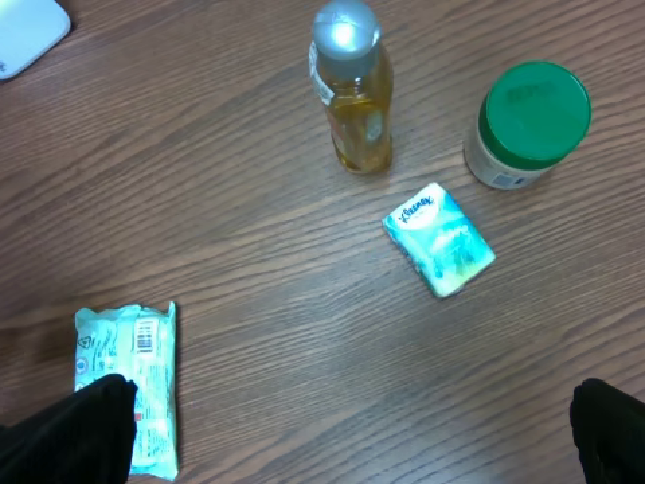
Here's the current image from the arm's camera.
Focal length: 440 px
Question: If an outpainting tool extended the scene outward past the bottle at (348, 58), away from the green-lidded jar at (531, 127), which border would grow, left or right? Answer in JSON.
Answer: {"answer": "left"}

Question: Someone told to hand over the left one of the green-lidded jar and the teal tissue pack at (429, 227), as seen in this photo, gives the green-lidded jar. Was that wrong? Answer in JSON.
Answer: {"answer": "yes"}

Question: The teal tissue pack lands on which side, right or left, if the image is flipped top-to-bottom? Answer in JSON.
Answer: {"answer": "right"}

Question: Which side of the photo, bottom or top, should a crop start from so that the green-lidded jar disappears before the teal tissue pack? Answer in JSON.
Answer: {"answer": "top"}

